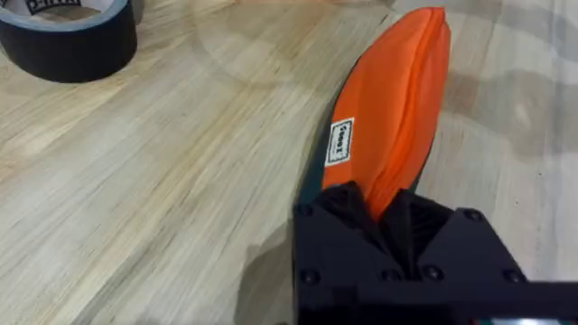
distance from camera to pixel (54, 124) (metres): 0.229
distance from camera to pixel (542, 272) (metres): 0.281
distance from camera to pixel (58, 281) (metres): 0.187
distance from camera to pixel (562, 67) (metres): 0.461
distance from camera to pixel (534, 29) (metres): 0.494
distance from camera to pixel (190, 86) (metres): 0.275
